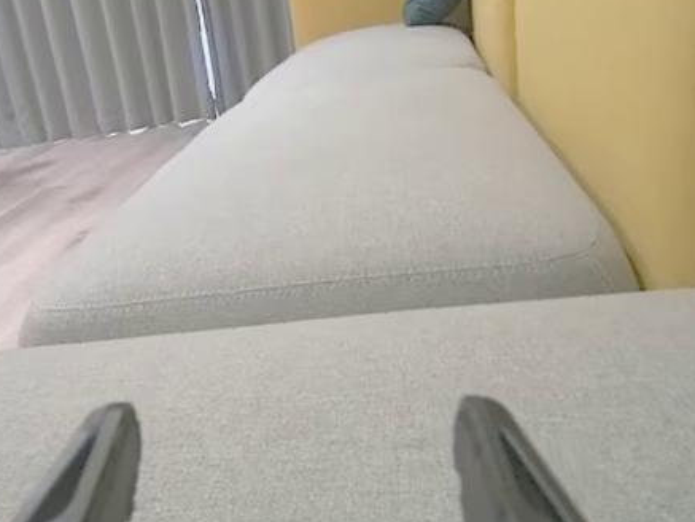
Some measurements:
Q1. Find the distance between the spot at (592,31) and the camera.
A1. 34.4 inches.

Q2. Find the distance between the spot at (663,237) and the camera.
A2. 25.9 inches.

Q3. Find the distance between the spot at (659,327) and the camera.
A3. 16.1 inches.

Q4. Find the distance between the spot at (594,2) and the camera.
A4. 34.5 inches.

Q5. Find the distance between the spot at (493,447) and the camera.
A5. 3.7 inches.

Q6. Find the distance between the spot at (26,239) and the camera.
A6. 90.1 inches.

Q7. How far off is the spot at (201,10) from whoever took this picture?
A7. 149.6 inches.

Q8. How far does the spot at (201,10) sit from the spot at (26,239)?
A8. 74.2 inches.

